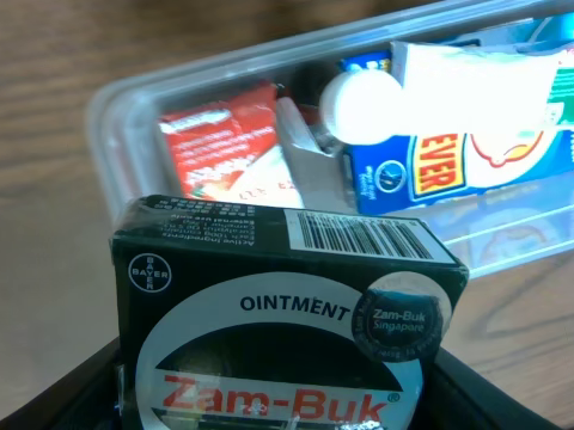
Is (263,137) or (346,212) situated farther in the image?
(346,212)

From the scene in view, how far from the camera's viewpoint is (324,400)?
0.242 feet

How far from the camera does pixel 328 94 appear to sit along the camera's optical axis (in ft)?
0.515

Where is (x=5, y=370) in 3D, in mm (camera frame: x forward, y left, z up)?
(271, 209, -116)

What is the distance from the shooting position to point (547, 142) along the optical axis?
0.272 metres

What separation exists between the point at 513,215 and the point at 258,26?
0.228 meters

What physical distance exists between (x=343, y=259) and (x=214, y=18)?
0.733 feet

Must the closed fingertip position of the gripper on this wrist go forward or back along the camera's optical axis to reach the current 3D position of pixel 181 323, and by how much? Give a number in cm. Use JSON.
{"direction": "back", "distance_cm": 2.8}

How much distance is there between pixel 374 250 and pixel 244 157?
0.164 metres

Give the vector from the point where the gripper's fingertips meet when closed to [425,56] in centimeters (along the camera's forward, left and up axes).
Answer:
(11.5, -8.0, 11.8)

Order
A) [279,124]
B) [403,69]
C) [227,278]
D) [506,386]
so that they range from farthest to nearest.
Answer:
[506,386], [279,124], [403,69], [227,278]

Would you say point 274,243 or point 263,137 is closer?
point 274,243

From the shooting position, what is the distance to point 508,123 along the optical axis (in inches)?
9.35

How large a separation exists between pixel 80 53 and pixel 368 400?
0.819 ft

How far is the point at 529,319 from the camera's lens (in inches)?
13.80

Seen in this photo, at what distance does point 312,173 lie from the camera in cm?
27.7

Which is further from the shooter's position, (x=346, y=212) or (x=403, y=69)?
(x=346, y=212)

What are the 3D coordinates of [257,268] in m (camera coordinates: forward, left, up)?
(0.064, 0.005, -0.009)

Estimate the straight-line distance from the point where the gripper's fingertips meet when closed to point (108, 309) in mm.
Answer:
221

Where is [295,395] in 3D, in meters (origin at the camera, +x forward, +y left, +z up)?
(0.073, -0.002, -0.034)

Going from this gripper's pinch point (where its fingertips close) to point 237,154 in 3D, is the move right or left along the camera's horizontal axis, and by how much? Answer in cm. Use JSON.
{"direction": "left", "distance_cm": 2.1}

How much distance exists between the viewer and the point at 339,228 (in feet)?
0.257

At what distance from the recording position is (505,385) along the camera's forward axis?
0.366m

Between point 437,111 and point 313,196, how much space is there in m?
0.098

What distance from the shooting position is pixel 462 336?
0.342 m

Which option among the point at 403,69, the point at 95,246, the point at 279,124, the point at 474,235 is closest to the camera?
the point at 403,69

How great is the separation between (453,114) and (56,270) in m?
0.276
